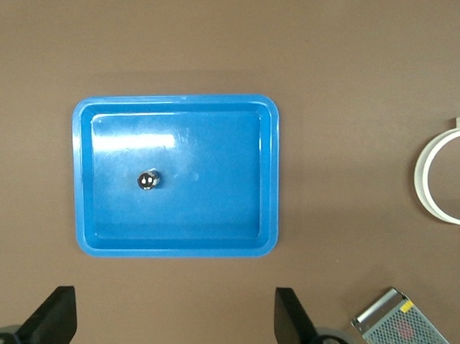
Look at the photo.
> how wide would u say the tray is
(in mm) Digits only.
336
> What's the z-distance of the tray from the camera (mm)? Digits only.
547
